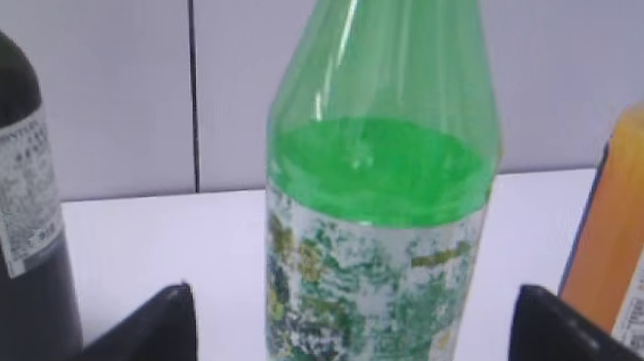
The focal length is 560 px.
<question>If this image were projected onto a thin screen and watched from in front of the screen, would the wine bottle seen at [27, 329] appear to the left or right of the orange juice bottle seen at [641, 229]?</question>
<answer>left</answer>
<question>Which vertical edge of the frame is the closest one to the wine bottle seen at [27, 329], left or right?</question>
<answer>left</answer>
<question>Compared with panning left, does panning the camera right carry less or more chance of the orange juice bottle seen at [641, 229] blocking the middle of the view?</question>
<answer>more</answer>
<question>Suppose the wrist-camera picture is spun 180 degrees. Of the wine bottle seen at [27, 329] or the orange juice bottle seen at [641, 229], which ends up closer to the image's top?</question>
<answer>the wine bottle</answer>
